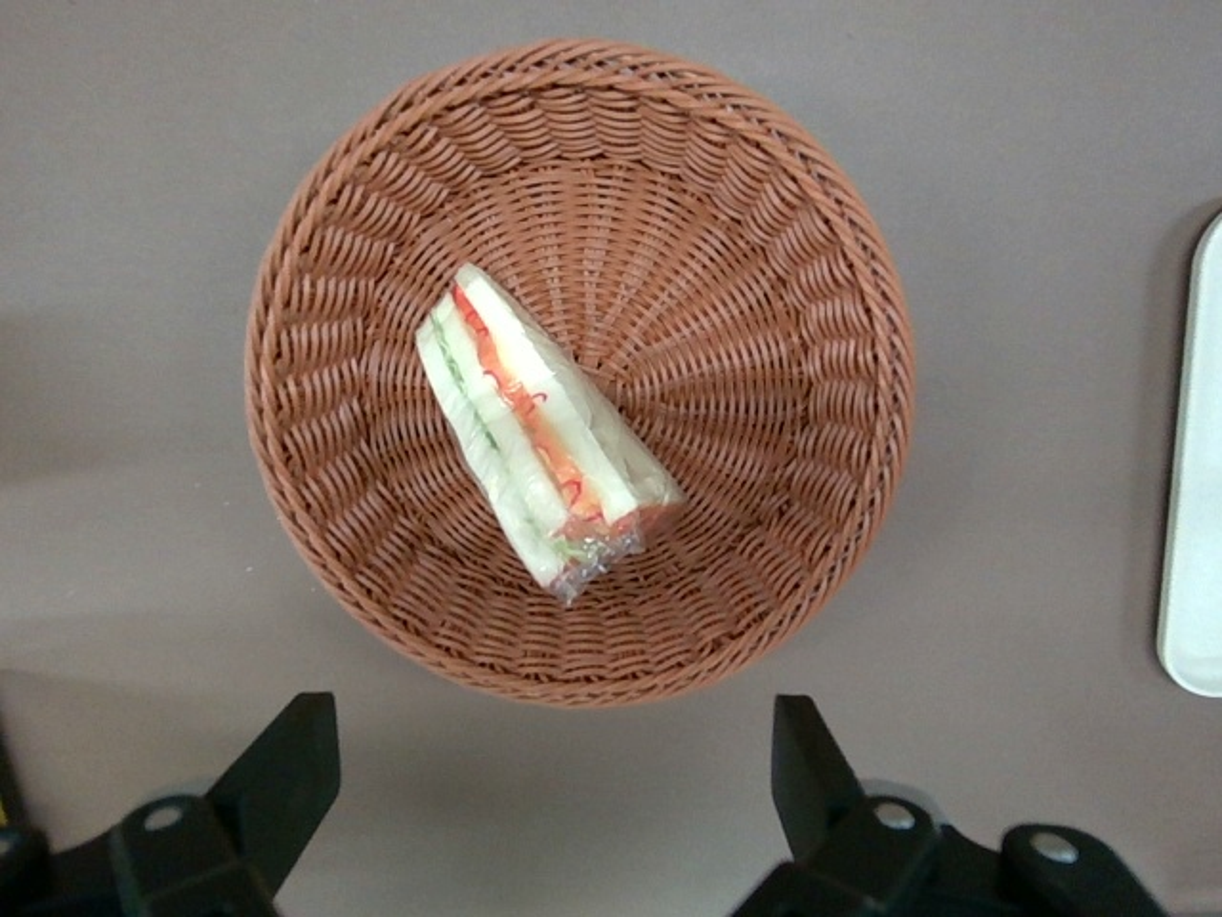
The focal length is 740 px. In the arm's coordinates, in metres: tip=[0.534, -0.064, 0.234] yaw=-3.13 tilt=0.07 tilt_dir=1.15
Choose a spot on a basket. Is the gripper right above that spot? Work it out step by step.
Basket: at (707, 287)
Where the gripper would land: (589, 549)
Error right in the picture ≈ 0.051 m
Error up in the picture ≈ 0.091 m
Picture right, in the arm's axes = (cos(yaw), sin(yaw)) = (cos(-3.13), sin(-3.13)) = (-1.000, -0.012)
Picture up, in the arm's axes = (-sin(yaw), cos(yaw)) = (0.012, -1.000)
Move = error right * picture right + error up * picture up = 0.051 * (-1.000, -0.012) + 0.091 * (0.012, -1.000) = (-0.050, -0.092) m
Goal = tip + move = (0.534, -0.064) + (-0.050, -0.092) = (0.484, -0.156) m
Distance to move = sqrt((-0.050)^2 + (-0.092)^2) = 0.105 m
Lined up (within 0.02 m)? 0.105 >= 0.02, so no
